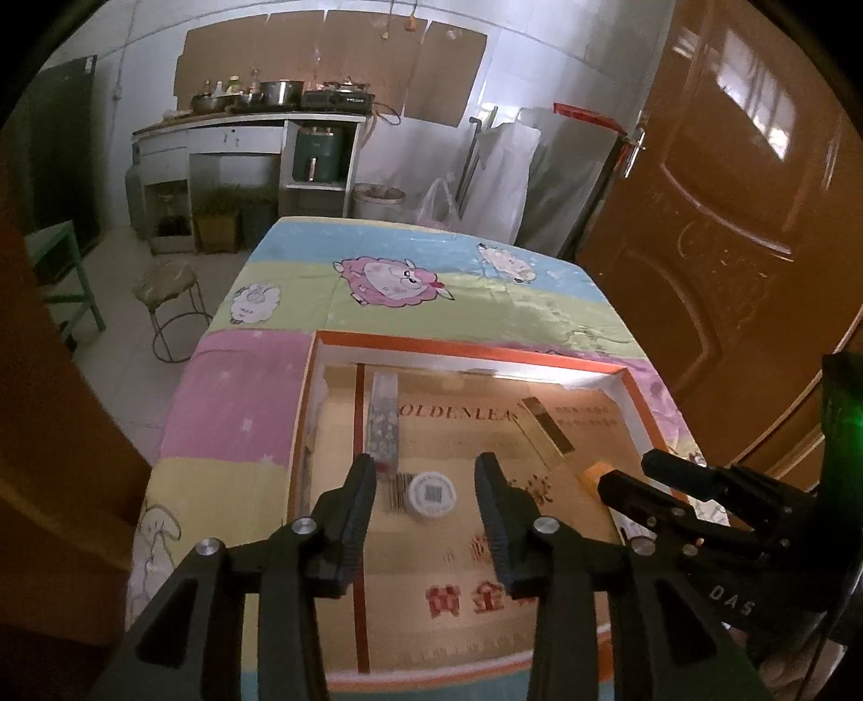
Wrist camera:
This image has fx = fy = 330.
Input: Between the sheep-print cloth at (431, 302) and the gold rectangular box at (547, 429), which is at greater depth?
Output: the sheep-print cloth
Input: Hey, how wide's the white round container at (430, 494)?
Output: 2.9 cm
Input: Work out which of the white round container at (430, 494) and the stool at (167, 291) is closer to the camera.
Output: the white round container
